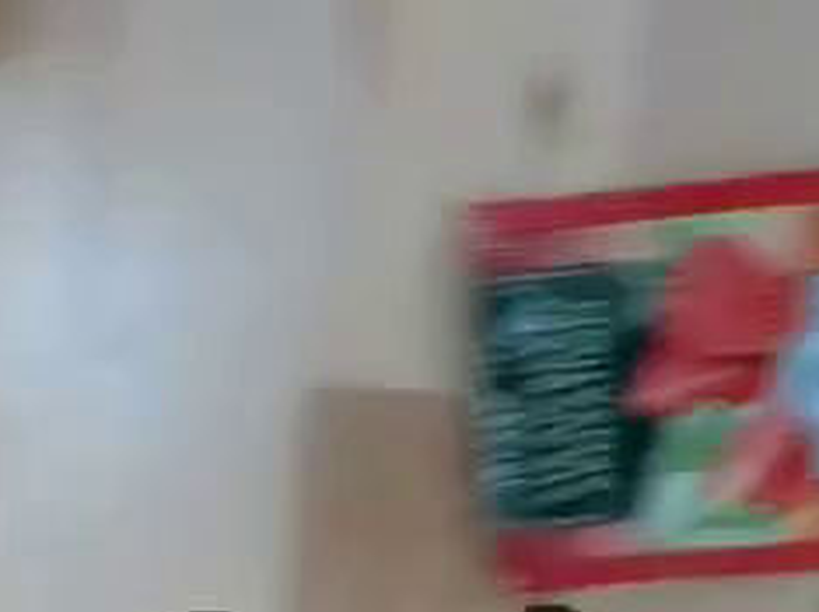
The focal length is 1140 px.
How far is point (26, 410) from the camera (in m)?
0.200
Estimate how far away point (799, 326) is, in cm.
17.5
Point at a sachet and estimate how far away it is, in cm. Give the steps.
Location: (715, 372)
Opposite edges: (704, 181), (733, 575)
Size in pixels = √((733 − 704)² + (575 − 181)²) = 395 px
Real size ≈ 6.2 cm
Depth = focal length × real size / size in pixels = 1140 × 6.2 / 395 = 17.9 cm
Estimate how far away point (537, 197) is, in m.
0.181
